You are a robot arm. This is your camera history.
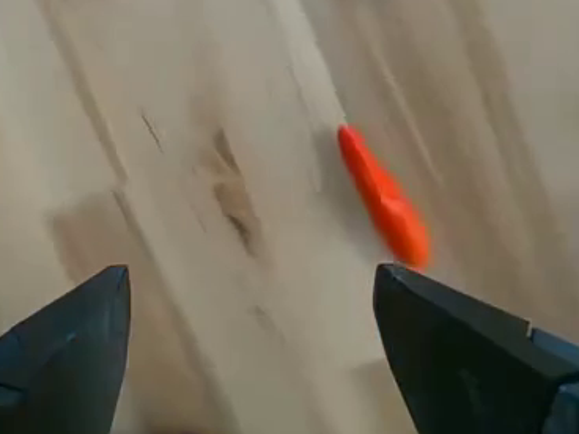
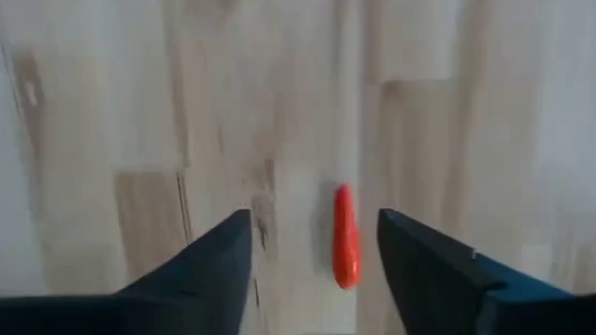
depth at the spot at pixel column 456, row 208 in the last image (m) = 0.185
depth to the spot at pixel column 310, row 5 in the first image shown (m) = 0.183
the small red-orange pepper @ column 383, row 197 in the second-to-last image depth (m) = 0.189
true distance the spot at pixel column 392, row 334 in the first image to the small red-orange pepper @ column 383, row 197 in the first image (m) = 0.092
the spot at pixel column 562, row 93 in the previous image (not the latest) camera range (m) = 0.183
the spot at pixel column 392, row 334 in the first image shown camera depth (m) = 0.102
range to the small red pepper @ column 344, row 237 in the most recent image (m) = 0.187
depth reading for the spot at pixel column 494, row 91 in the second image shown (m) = 0.171
